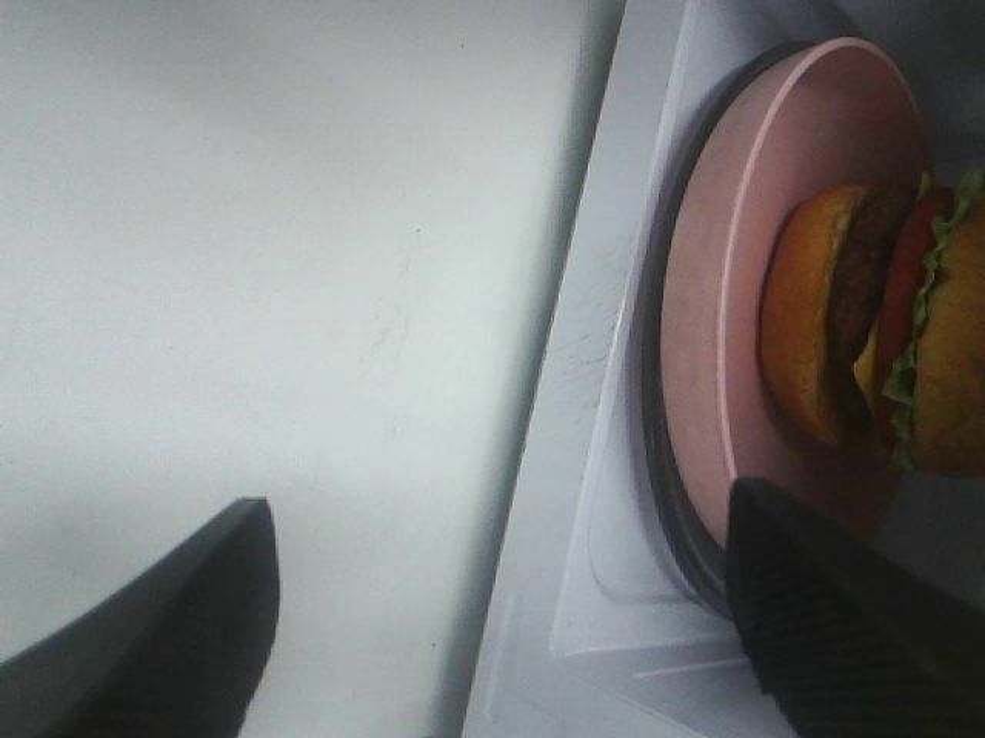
In the left-right direction, the burger located at 862,329 is displaced from the claw by 5.2 in right.
The along-axis distance from the fingertips to the burger located at 862,329 works out to 5.9 in.
